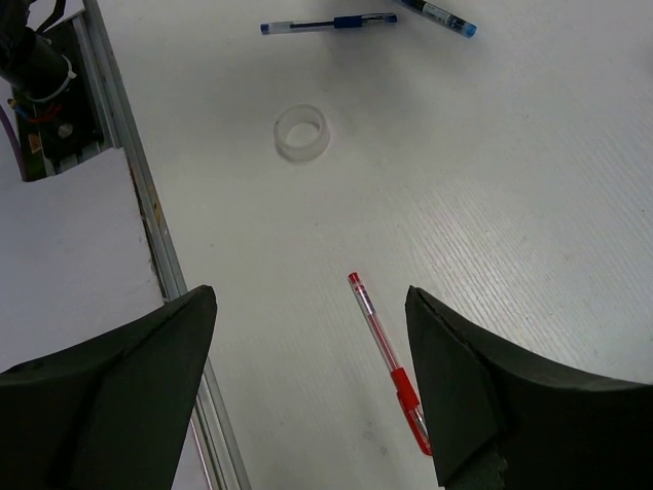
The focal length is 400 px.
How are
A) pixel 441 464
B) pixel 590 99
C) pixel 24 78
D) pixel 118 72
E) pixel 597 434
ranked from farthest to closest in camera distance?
pixel 118 72, pixel 24 78, pixel 590 99, pixel 441 464, pixel 597 434

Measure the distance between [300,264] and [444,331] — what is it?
25.5 cm

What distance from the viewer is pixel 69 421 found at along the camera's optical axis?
2.59 inches

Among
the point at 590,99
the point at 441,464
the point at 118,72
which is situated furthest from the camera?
the point at 118,72

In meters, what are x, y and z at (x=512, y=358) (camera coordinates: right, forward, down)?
(0.039, 0.084, 0.024)

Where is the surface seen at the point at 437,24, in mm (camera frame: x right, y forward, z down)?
(111, 402, -220)

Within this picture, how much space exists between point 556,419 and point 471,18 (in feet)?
1.428

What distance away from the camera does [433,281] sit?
0.325 m

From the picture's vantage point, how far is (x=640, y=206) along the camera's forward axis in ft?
1.011

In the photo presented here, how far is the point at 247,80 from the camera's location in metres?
0.434

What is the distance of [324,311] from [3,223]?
38.2cm

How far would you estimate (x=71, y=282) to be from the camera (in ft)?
1.311

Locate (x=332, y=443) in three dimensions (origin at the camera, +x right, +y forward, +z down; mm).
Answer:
(5, 303, 151)

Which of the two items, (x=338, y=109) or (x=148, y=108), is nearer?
(x=338, y=109)

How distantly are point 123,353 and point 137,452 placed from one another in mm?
24

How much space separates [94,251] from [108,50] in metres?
0.268

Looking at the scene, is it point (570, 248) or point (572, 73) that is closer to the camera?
point (570, 248)

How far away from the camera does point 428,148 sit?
14.28 inches

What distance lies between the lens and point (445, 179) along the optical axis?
13.78 inches

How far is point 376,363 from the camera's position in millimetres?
314

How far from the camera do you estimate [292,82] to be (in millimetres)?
420

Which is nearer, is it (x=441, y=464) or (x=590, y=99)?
(x=441, y=464)

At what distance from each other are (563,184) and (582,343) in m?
0.127
